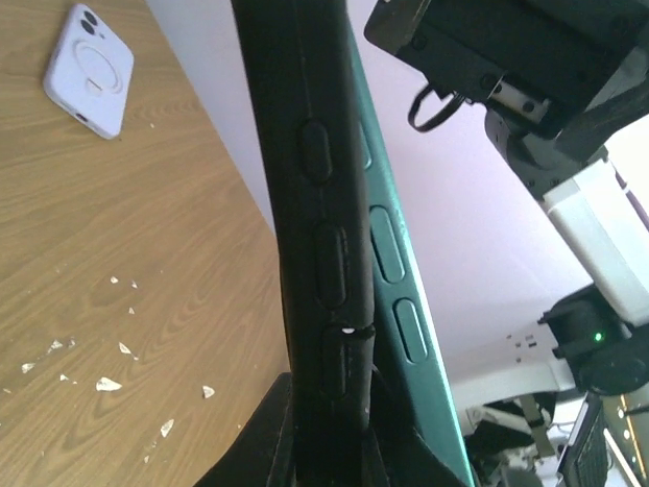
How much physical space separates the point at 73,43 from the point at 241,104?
30.8 centimetres

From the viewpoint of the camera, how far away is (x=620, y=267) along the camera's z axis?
343mm

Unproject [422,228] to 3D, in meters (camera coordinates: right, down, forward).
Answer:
(0.175, -0.026, 0.735)

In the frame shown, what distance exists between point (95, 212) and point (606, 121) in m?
0.385

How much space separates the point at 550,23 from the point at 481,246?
578 mm

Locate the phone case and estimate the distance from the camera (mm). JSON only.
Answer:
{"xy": [317, 235], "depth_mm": 50}

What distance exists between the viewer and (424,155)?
684 millimetres

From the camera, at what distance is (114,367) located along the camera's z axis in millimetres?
331

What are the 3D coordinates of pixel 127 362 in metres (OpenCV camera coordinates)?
(-0.167, 0.101, 0.344)

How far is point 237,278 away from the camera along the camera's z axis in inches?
21.77

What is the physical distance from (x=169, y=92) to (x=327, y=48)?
592mm

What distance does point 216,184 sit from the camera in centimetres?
59.5

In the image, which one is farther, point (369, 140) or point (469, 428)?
point (469, 428)

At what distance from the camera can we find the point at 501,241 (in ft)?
2.371

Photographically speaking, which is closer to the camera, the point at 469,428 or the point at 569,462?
the point at 569,462

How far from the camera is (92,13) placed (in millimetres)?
449

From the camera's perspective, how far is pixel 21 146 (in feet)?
1.072

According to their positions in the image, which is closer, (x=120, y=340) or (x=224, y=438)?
(x=120, y=340)
